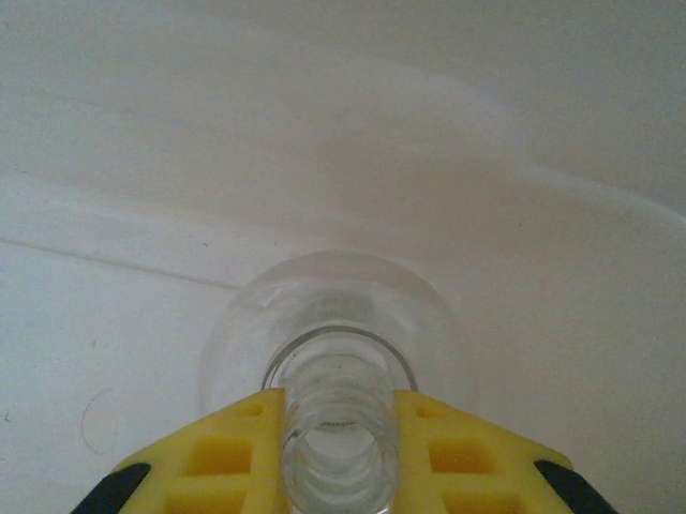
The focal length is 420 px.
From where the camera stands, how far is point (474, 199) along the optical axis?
0.542 ft

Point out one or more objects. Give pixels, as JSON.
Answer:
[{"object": "flask", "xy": [327, 312]}]

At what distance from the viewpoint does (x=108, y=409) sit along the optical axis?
159 mm

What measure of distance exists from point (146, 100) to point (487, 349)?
165mm

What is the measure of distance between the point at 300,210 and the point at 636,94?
14.4cm

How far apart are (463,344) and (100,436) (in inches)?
5.62

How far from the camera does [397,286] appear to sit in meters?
0.160

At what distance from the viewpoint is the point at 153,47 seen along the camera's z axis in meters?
0.166

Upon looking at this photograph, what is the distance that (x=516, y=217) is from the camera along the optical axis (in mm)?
165

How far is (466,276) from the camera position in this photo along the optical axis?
0.163 metres

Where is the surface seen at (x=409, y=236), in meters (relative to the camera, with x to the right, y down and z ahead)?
(0.029, -0.009, 0.165)

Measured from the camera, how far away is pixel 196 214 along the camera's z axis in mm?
162

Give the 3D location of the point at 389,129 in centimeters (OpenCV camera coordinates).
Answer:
(2.1, -5.1, 16.7)

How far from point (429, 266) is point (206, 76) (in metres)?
0.115

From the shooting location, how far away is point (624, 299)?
0.543 feet
